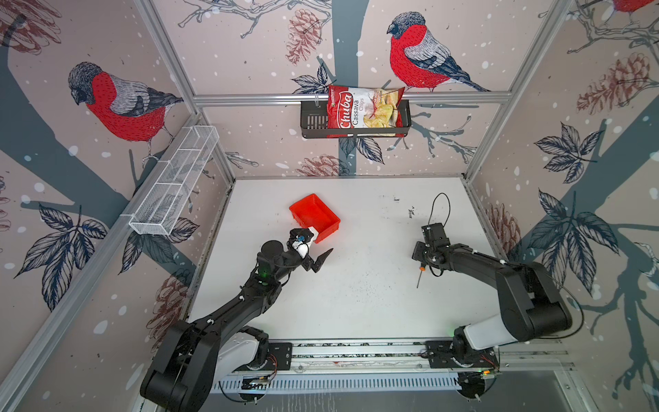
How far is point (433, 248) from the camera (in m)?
0.760
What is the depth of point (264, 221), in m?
1.076
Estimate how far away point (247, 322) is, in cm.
55.9
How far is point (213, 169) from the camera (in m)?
1.156
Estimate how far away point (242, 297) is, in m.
0.564
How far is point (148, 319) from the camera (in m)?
0.747
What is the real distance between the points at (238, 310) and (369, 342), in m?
0.454
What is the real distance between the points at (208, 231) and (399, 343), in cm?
88.3
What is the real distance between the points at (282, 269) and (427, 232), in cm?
45.1
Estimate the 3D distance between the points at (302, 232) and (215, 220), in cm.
64.5
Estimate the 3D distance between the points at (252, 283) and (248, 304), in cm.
9.2
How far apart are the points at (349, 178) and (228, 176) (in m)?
0.602
